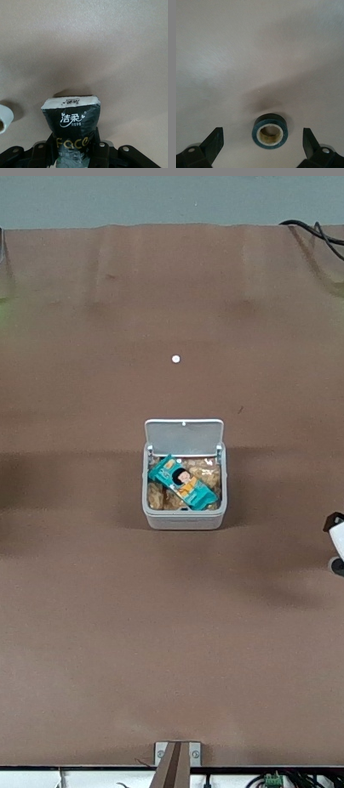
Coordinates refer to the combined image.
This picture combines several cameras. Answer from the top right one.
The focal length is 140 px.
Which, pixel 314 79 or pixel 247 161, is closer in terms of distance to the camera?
pixel 314 79

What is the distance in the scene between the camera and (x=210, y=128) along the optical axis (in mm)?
224

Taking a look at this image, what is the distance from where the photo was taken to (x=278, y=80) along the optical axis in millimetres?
191

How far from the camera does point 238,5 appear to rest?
17.1cm

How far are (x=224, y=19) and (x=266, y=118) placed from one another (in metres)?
0.14

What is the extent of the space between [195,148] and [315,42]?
0.570ft

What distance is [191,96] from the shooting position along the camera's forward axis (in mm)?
211

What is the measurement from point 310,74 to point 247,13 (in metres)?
0.12

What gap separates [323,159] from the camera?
0.296ft

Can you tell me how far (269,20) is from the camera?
17.2 cm

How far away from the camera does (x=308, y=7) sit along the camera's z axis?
0.16m

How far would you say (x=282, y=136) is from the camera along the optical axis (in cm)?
19.7

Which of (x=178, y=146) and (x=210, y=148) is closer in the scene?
(x=210, y=148)

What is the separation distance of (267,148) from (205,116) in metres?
0.11

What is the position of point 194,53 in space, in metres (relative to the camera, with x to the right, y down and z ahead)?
(-0.090, -0.042, 0.193)

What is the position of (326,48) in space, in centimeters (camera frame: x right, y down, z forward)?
(8.8, -4.8, 17.3)

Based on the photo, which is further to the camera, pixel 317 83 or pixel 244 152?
pixel 244 152
